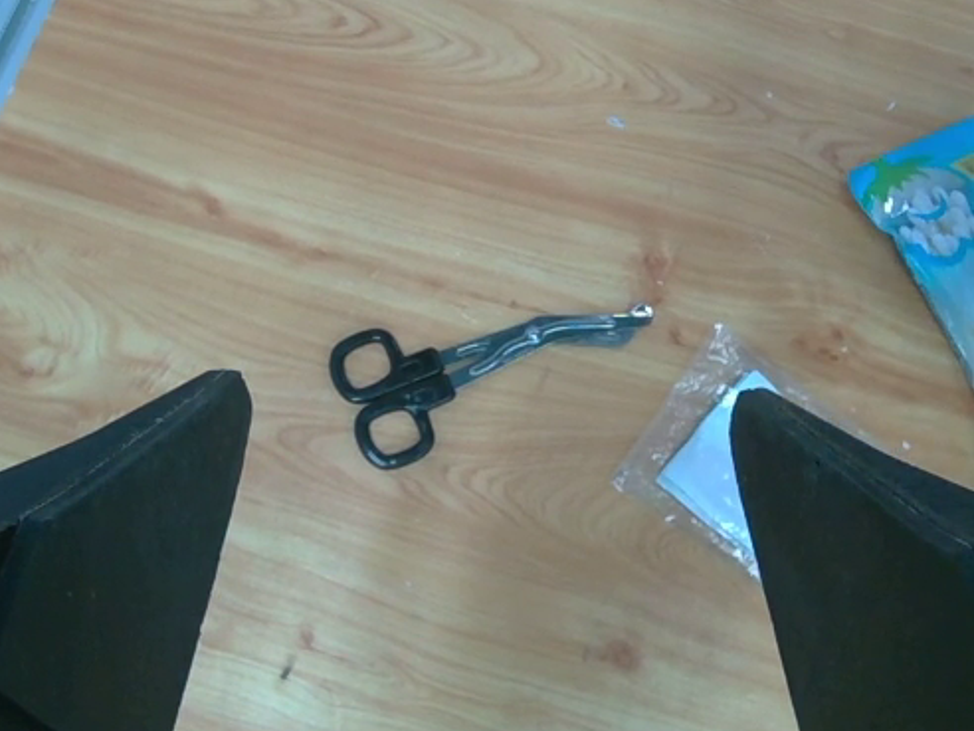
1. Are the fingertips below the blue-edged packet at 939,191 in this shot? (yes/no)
Yes.
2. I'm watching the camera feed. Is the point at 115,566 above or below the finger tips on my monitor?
In the image, the point at 115,566 is below the finger tips.
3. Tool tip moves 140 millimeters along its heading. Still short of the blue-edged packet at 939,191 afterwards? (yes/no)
Yes.
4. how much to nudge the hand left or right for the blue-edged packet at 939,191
Probably 213 millimeters to the right.
